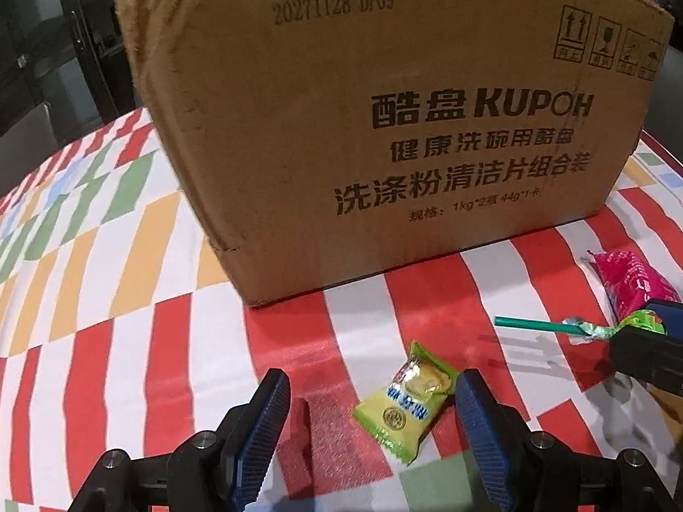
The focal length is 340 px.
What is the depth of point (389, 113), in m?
0.098
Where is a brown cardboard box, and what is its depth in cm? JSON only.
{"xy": [393, 125], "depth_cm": 10.2}
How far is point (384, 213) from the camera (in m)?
0.135
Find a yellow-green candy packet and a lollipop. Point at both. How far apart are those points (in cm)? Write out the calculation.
Yellow-green candy packet: at (408, 404), depth ≈ 12.1 cm
Lollipop: at (584, 328), depth ≈ 10.8 cm
Offset across the image ≈ 7.2 cm
Depth offset = 12.1 − 10.8 = 1.3 cm
Distance = √(offset across the image² + depth offset²) = √(7.2² + 1.3²) = 7.3 cm
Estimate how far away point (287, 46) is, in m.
0.071
